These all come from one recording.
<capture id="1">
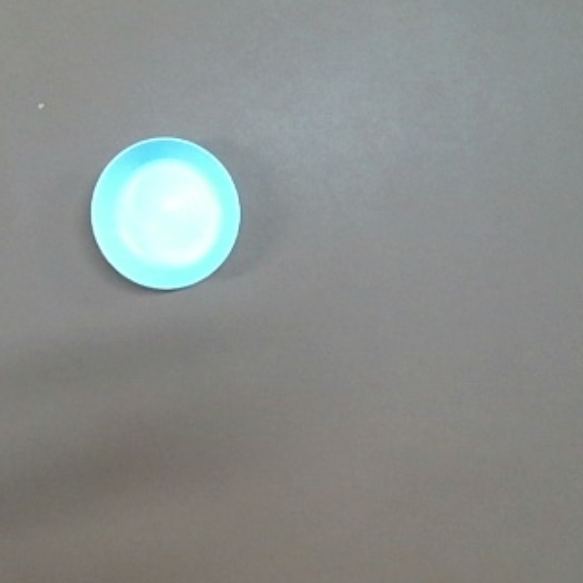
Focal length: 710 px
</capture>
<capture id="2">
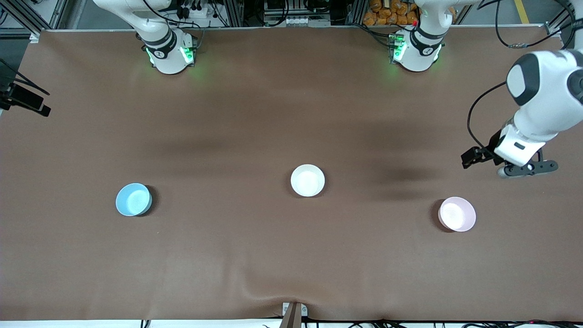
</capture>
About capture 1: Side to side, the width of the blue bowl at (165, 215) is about 123 millimetres.
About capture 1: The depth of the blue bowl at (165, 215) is 602 millimetres.
